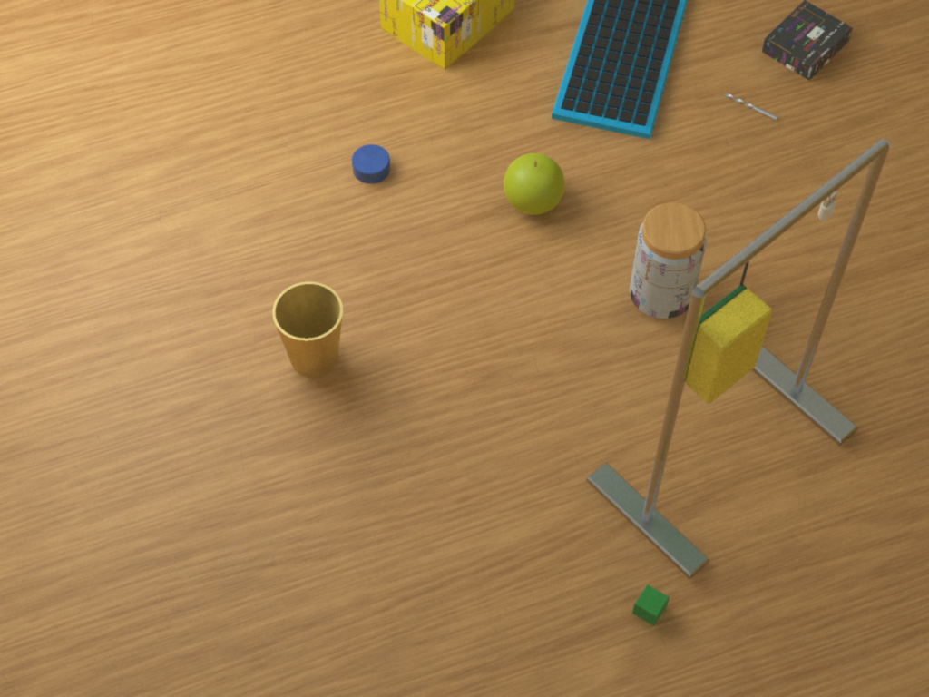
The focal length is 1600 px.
camera-to-box located at (806, 40) minus camera-to-jar located at (668, 260)? 30 cm.
What's the depth to the surface at (744, 384)? 186 cm.
So how far away from us is the cube located at (650, 604) in this picture? 168 cm.
